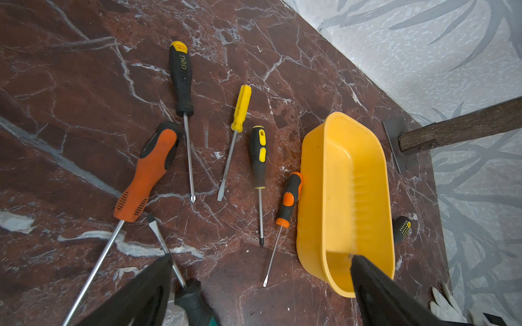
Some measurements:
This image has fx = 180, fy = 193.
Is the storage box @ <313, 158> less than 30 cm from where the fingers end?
yes

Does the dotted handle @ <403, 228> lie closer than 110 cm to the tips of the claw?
yes

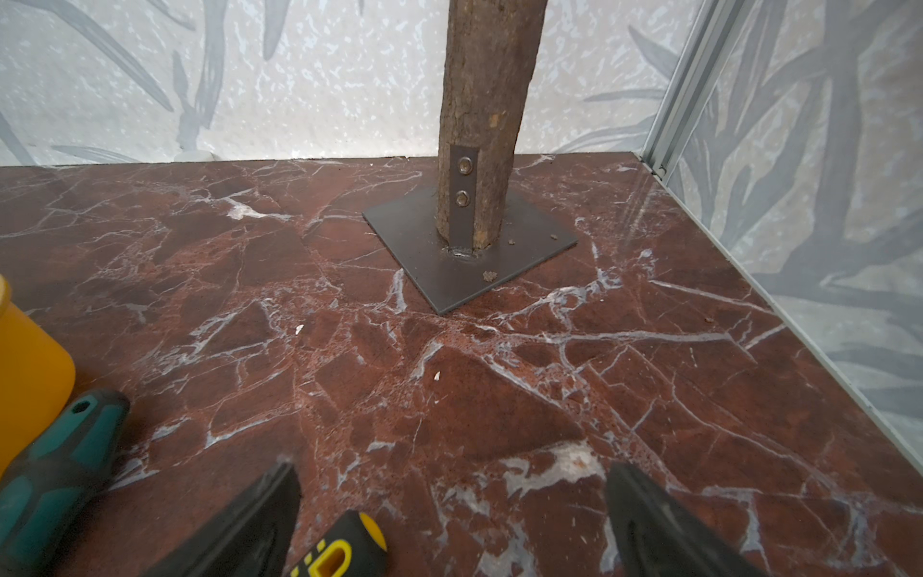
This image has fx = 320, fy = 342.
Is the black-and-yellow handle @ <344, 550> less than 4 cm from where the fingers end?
no

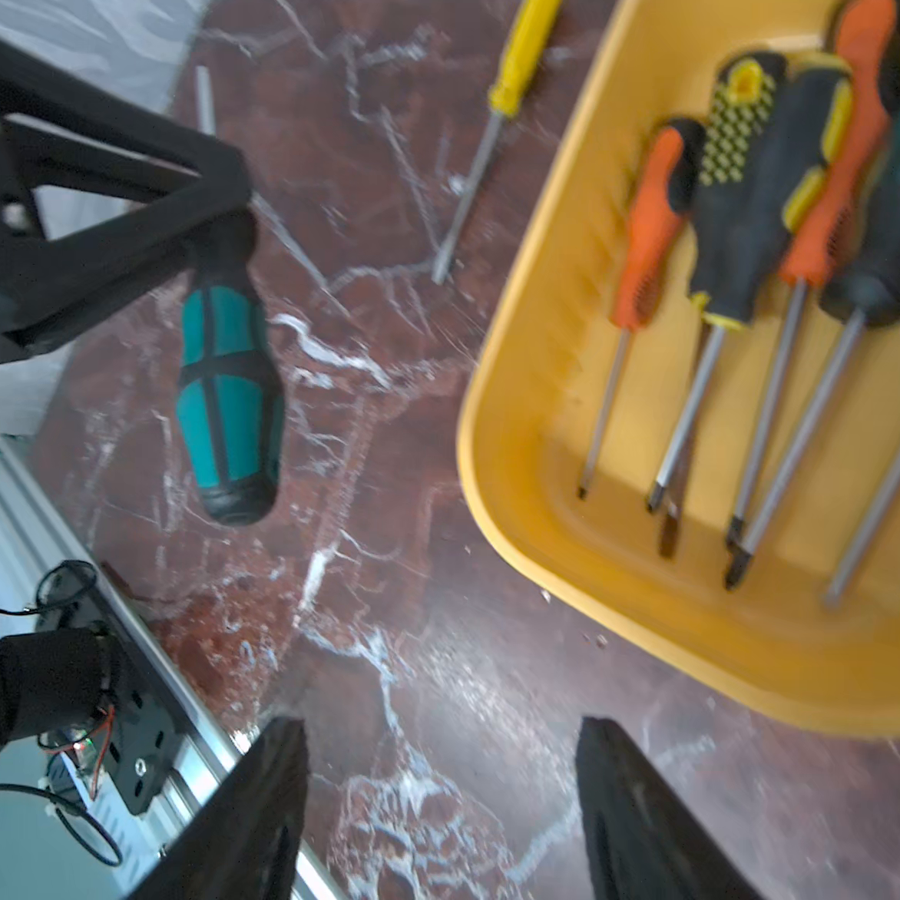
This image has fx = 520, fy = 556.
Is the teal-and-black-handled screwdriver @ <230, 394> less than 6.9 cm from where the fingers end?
no

